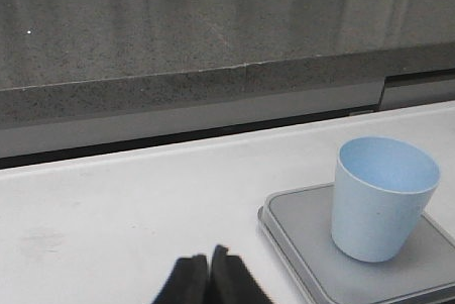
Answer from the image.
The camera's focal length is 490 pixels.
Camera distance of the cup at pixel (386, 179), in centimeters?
42.1 centimeters

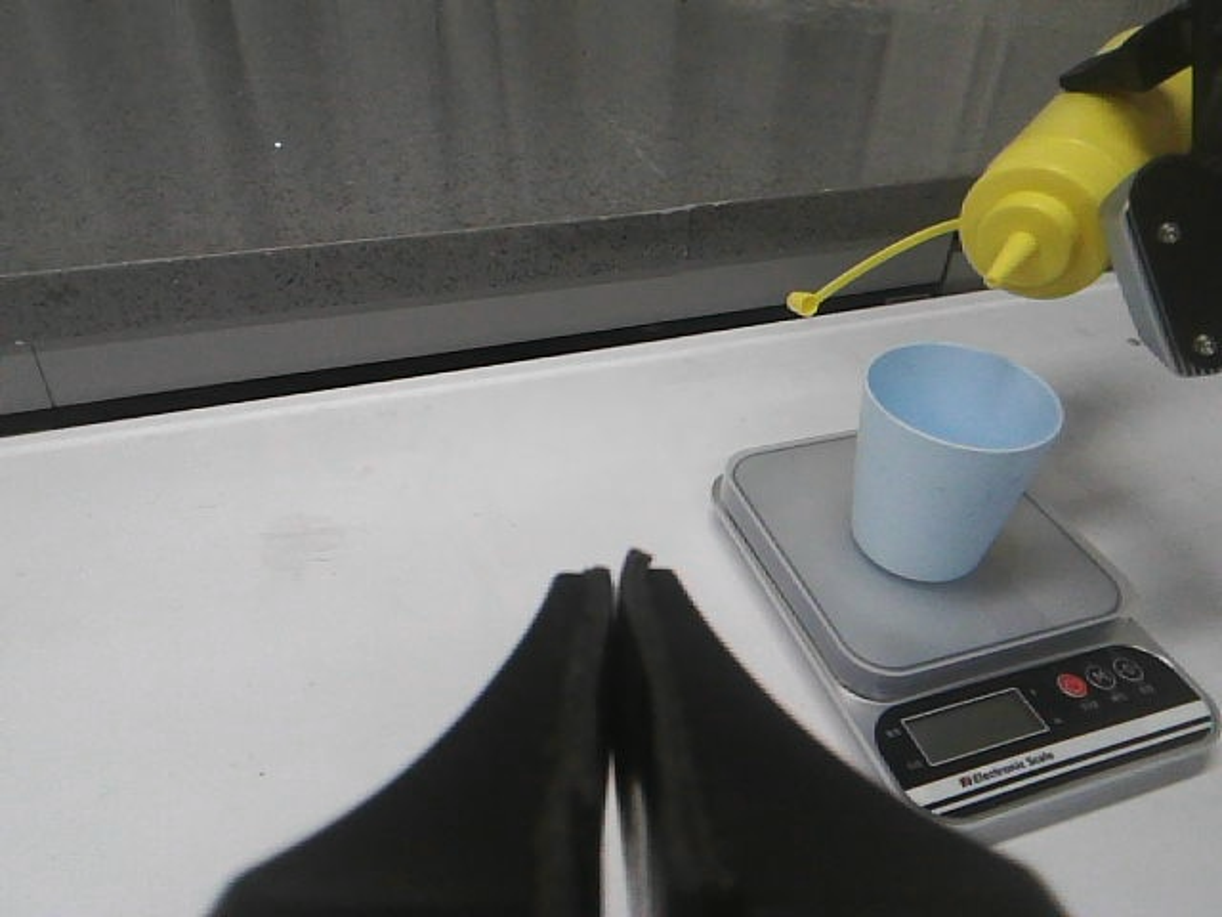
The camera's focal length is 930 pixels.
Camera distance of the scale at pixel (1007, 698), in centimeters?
38.0 centimeters

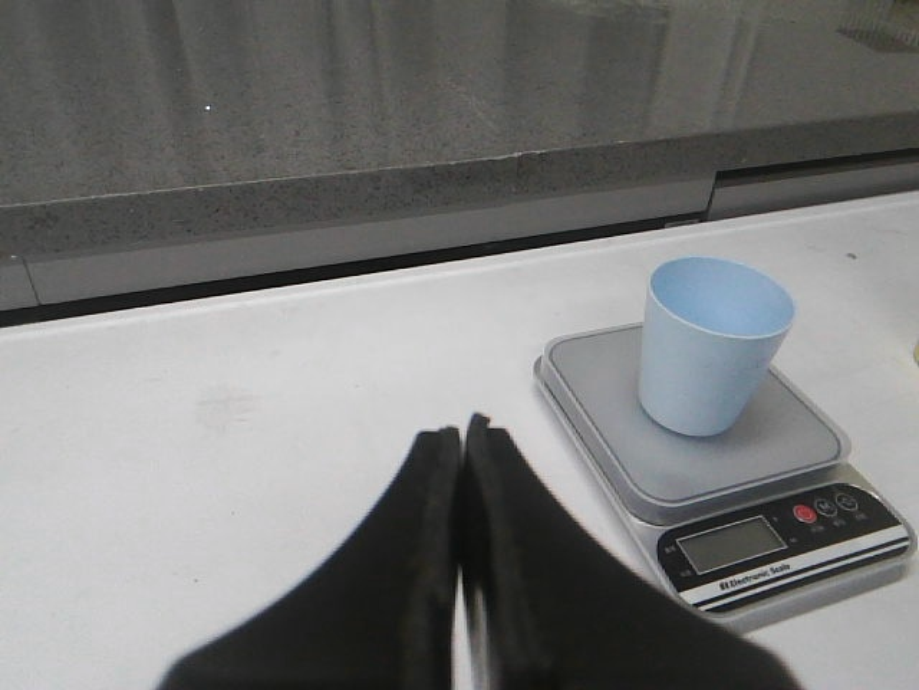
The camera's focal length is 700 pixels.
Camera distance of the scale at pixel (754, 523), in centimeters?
38.1 centimeters

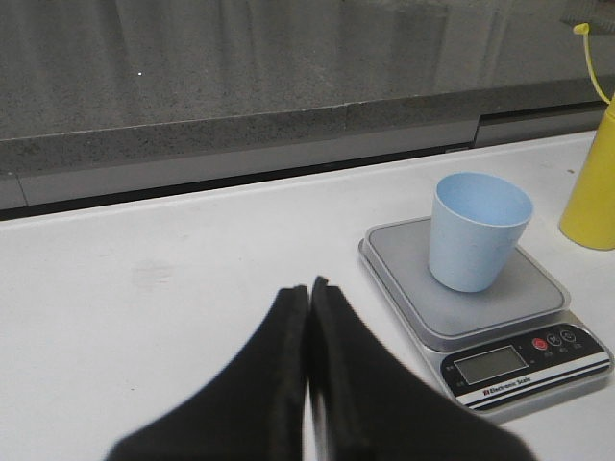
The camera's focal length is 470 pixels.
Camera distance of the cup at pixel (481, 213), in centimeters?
42.0 centimeters

